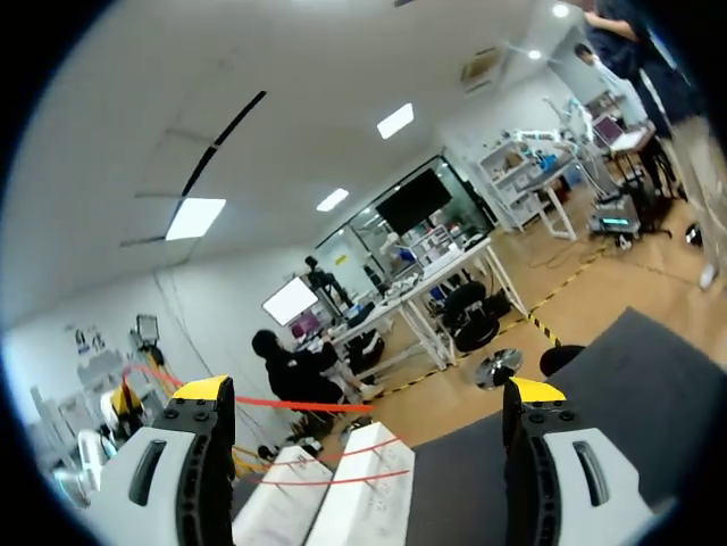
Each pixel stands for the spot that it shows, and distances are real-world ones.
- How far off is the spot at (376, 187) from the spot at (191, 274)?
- around 450.2 cm
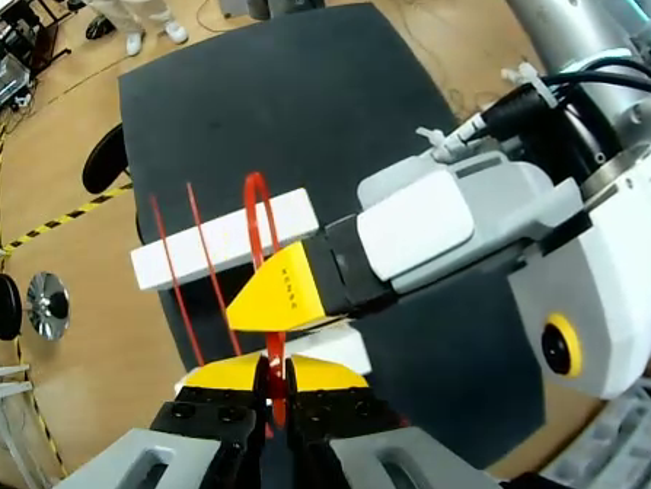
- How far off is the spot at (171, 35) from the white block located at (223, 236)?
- around 167.3 cm
